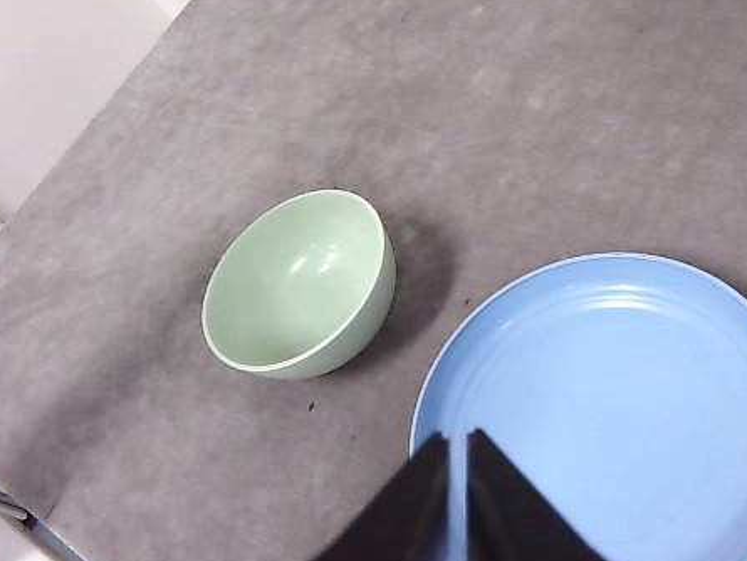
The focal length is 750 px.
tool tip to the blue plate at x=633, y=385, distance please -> 30.0 centimeters
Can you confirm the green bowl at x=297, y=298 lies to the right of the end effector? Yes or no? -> no
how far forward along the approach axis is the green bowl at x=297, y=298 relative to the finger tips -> 39.5 centimeters
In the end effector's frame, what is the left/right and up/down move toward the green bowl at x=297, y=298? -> left by 11.3 centimeters, then down by 13.9 centimeters
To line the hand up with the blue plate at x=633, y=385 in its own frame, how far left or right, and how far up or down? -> right by 9.5 centimeters, then down by 13.0 centimeters
